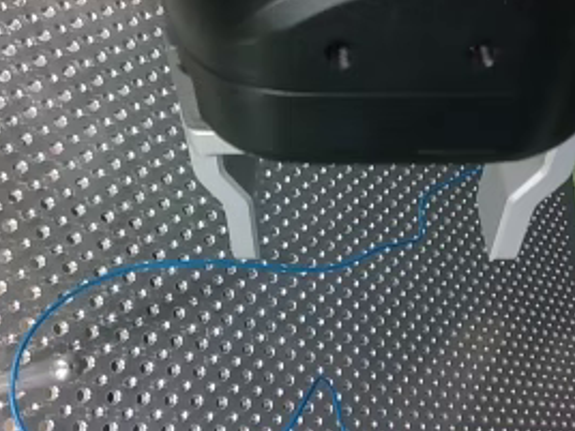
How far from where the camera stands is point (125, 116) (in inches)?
19.49

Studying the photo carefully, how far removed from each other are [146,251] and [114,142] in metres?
0.083

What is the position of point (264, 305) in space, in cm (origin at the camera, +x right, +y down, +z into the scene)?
(-1.8, 7.2, 52.2)

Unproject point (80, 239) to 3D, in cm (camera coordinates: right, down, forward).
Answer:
(-14.0, 1.6, 45.1)

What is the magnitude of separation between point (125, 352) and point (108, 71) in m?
0.208

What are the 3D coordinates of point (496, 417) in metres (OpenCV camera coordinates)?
(0.213, 0.205, 0.653)

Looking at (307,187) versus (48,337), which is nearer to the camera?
(48,337)

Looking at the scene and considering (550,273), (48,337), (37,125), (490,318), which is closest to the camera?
(48,337)

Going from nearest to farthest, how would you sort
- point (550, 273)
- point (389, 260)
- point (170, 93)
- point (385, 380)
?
1. point (170, 93)
2. point (385, 380)
3. point (389, 260)
4. point (550, 273)

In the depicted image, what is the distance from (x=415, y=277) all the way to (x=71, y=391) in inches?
13.42

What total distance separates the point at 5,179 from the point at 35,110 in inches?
2.14

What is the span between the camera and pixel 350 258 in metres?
0.591

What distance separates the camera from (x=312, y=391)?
0.519m

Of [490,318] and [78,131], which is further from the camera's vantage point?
[490,318]

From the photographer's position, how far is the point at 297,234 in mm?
560

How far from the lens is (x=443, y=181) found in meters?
0.700

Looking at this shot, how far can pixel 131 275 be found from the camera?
46.4cm

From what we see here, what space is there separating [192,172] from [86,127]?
3.35 inches

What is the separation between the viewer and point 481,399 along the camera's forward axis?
64.6 centimetres

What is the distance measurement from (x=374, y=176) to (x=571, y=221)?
35.1cm

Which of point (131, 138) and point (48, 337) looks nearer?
point (48, 337)

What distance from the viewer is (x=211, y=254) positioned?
50.6 cm

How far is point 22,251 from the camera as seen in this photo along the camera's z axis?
0.426 m
